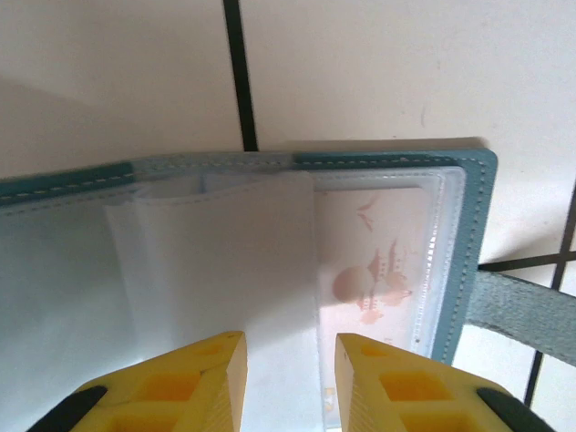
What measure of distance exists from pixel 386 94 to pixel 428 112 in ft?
0.043

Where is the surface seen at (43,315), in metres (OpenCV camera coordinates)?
(-0.070, 0.028, 0.101)

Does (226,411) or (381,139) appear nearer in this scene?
(226,411)

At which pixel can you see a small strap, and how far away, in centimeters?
(529, 308), 11.6 centimeters

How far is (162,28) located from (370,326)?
4.05 inches

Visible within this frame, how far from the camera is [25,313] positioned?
3.91 inches

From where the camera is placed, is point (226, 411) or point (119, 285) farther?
point (119, 285)

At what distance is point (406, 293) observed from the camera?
11.4cm

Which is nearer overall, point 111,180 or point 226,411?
point 226,411

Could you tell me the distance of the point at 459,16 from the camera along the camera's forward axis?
89mm

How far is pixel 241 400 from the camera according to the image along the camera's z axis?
0.086 metres

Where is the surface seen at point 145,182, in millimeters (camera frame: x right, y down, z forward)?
(-37, -9, 93)

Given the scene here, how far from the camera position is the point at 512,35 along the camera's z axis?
0.092 m

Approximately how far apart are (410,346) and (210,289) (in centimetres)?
7.2

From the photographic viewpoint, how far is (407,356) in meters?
0.076

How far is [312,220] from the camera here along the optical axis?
0.327 feet

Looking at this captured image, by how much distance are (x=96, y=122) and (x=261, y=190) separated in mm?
45

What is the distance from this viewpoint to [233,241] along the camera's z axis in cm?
9.9
